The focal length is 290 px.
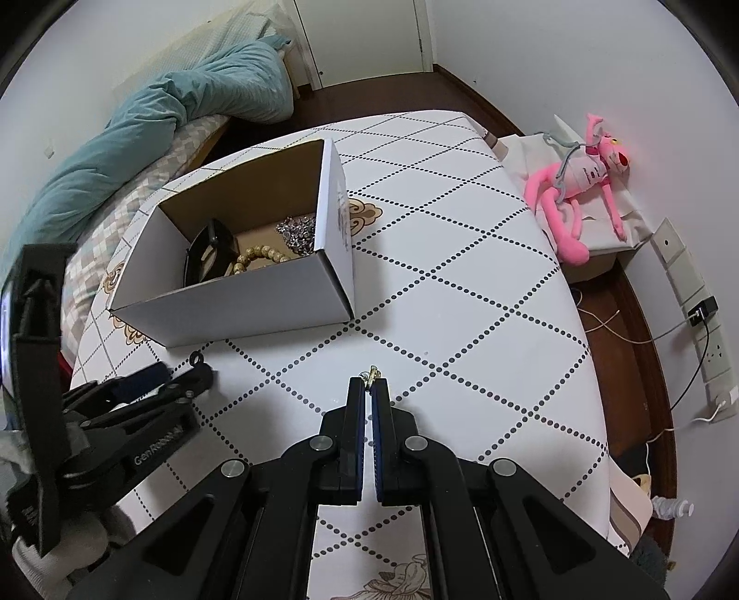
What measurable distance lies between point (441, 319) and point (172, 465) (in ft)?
0.754

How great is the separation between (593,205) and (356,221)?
0.654m

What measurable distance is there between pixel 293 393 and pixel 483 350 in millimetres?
123

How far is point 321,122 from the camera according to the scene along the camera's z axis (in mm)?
1298

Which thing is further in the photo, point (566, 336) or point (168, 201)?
point (168, 201)

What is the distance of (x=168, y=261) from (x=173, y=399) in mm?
159

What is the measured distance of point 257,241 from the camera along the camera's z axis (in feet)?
0.799

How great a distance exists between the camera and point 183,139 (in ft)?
1.760

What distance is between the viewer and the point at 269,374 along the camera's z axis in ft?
0.599

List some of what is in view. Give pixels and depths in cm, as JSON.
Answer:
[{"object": "teal duvet", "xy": [161, 129], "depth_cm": 42.2}, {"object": "pink plush toy", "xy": [574, 189], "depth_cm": 49.9}]

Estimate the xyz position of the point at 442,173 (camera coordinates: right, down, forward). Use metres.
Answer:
(0.073, -0.137, 0.248)

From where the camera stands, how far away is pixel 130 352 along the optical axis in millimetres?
218

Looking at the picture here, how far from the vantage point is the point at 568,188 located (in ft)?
1.646

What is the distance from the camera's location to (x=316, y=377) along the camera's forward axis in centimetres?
17.6

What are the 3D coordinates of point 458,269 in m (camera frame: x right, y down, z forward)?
(0.065, -0.032, 0.195)

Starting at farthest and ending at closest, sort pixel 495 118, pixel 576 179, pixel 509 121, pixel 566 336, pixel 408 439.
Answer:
pixel 495 118
pixel 509 121
pixel 576 179
pixel 566 336
pixel 408 439

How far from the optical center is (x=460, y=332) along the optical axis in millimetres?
173

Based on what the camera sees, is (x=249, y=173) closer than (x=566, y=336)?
No
